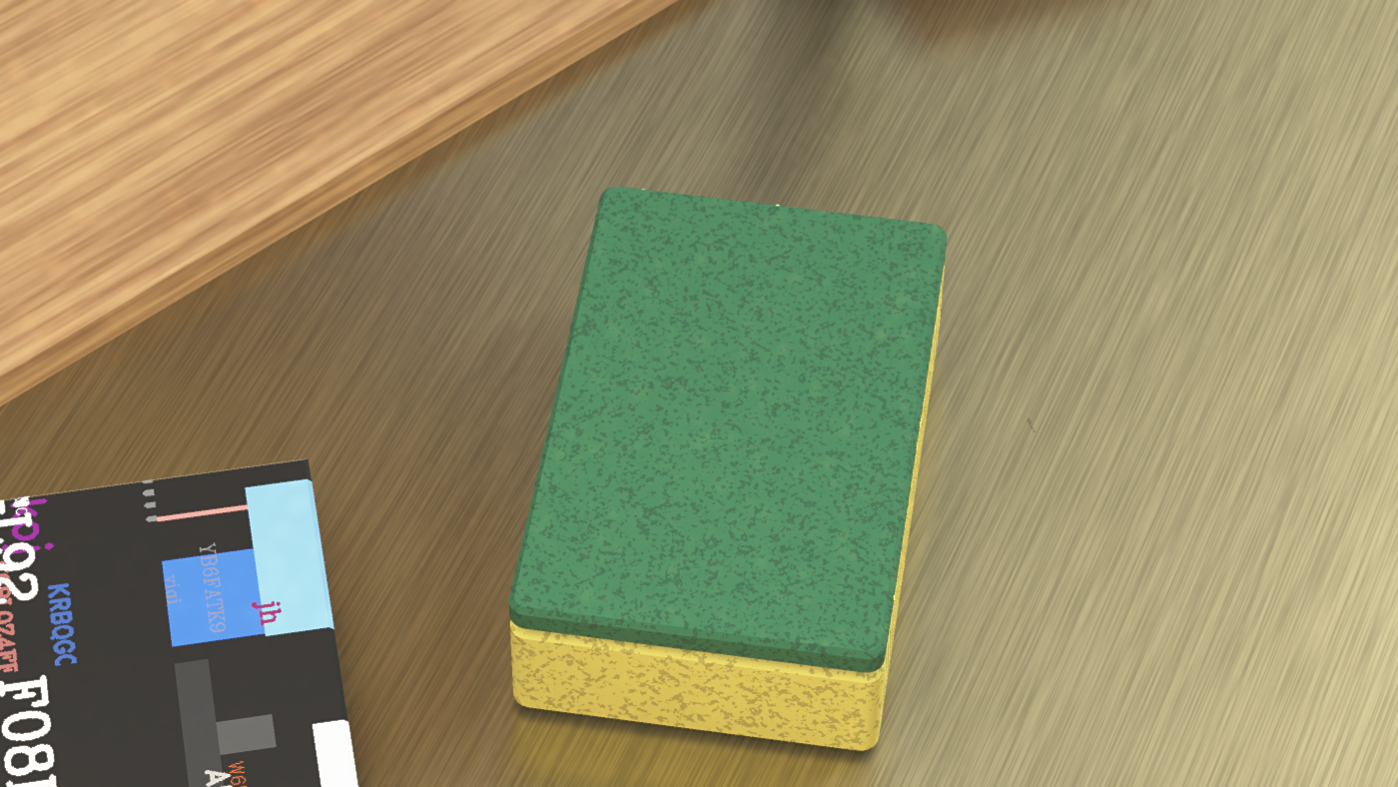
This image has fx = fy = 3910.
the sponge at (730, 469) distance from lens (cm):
68.9
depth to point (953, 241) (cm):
76.4
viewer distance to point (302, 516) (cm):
68.5
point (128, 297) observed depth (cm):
74.3
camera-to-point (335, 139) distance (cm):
76.9
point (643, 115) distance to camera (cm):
78.5
